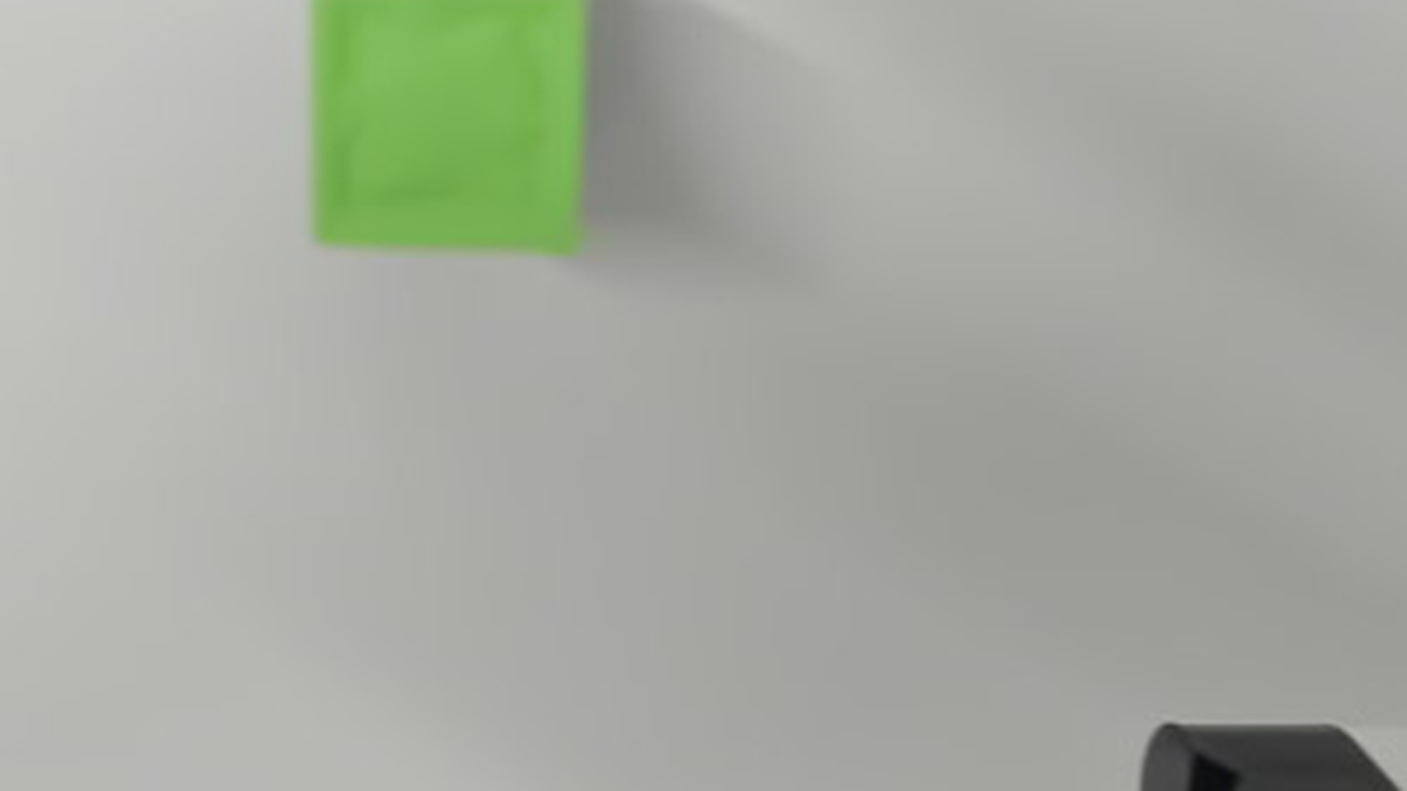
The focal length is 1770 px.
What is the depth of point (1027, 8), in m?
0.442
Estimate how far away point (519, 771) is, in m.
0.500
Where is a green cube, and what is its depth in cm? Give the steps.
Pixel: (449, 54)
Edge pixels: (315, 94), (584, 101)
Size in the image = √((584 − 315)² + (101 − 94)²) = 269 px
Physical size ≈ 5.3 cm
Depth = focal length × physical size / size in the image = 1770 × 5.3 / 269 = 34.9 cm
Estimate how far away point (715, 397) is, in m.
0.470
